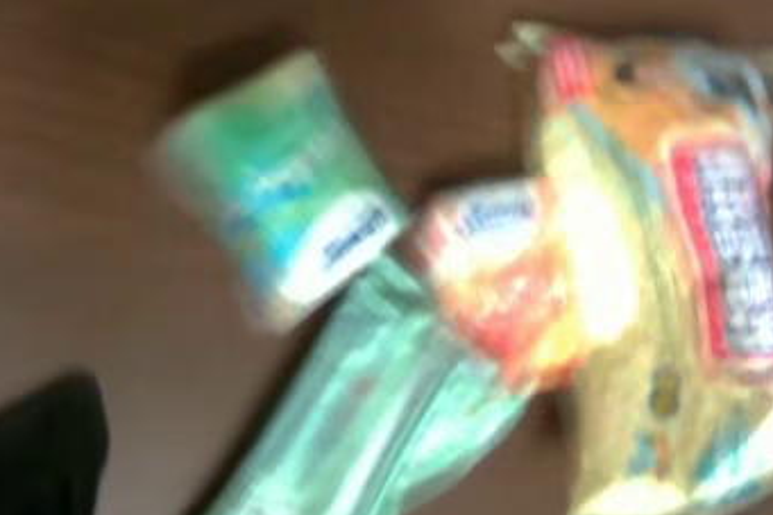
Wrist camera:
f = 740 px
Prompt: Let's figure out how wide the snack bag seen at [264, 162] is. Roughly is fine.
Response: 54 mm.

